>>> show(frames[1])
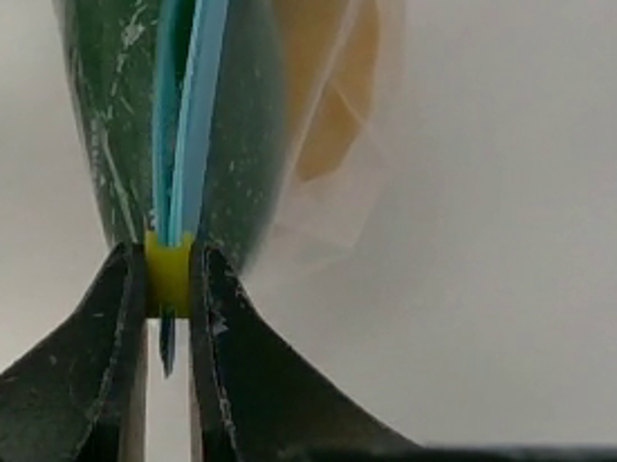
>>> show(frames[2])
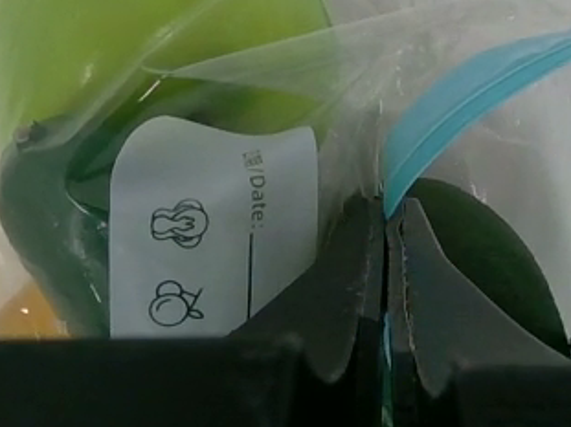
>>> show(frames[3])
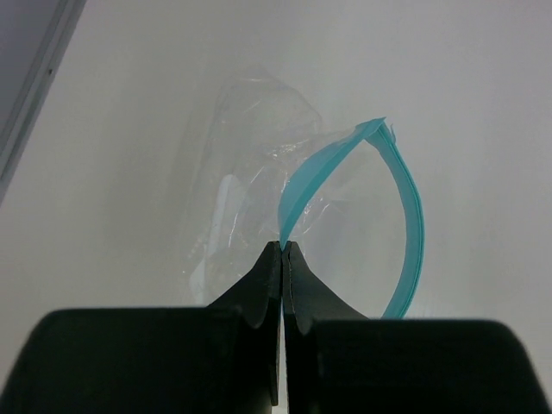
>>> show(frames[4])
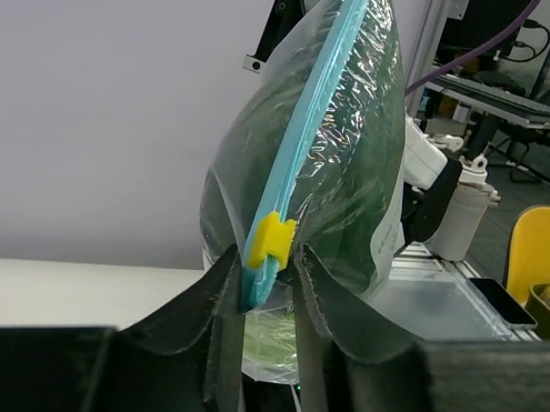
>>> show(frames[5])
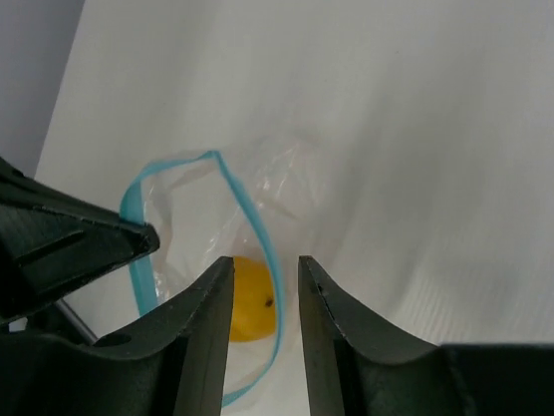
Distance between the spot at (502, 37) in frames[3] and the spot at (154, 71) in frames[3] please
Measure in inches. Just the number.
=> 16.9
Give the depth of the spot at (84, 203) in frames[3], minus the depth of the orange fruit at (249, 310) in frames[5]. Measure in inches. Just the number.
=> 3.6
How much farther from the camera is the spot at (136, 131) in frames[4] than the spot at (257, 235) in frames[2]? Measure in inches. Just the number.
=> 24.5
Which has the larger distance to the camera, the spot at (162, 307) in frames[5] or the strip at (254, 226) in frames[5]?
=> strip at (254, 226) in frames[5]
